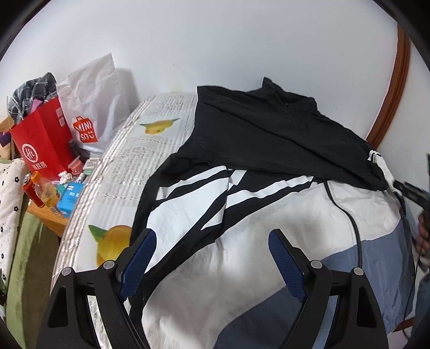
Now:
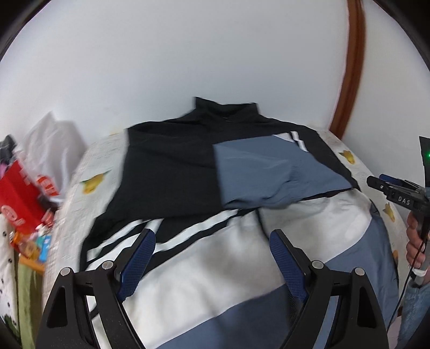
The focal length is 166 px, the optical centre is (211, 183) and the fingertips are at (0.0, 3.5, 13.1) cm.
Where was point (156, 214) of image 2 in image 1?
[242, 164]
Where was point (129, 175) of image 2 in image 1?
[207, 125]
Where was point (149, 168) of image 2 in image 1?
[227, 124]
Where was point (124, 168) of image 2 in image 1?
[199, 119]
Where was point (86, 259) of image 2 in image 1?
[153, 197]
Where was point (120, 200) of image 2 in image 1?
[200, 144]
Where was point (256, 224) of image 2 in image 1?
[327, 195]
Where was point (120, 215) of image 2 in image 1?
[205, 156]
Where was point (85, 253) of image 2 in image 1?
[152, 191]
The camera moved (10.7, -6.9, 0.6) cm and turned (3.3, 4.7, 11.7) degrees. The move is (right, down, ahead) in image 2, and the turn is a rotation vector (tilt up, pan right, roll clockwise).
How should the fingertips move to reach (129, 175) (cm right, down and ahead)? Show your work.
In image 1: (207, 125)
Lens distortion: too large to triangulate
Depth ≈ 30.0 cm
Right of the camera ≈ -16.2 cm
Down from the camera ≈ -1.7 cm
Offset = (right, down, depth) - fingertips = (-16.2, -1.7, 30.0) - (0.0, 3.5, 13.1) = (-16.2, -5.2, 16.9) cm
If I closed now, would that point be between the fingertips? no
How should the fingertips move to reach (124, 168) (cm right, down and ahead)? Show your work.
In image 1: (199, 119)
Lens distortion: too large to triangulate
Depth ≈ 31.6 cm
Right of the camera ≈ -18.4 cm
Down from the camera ≈ -3.3 cm
Offset = (right, down, depth) - fingertips = (-18.4, -3.3, 31.6) - (0.0, 3.5, 13.1) = (-18.4, -6.8, 18.5) cm
If I closed now, would that point be between the fingertips? no
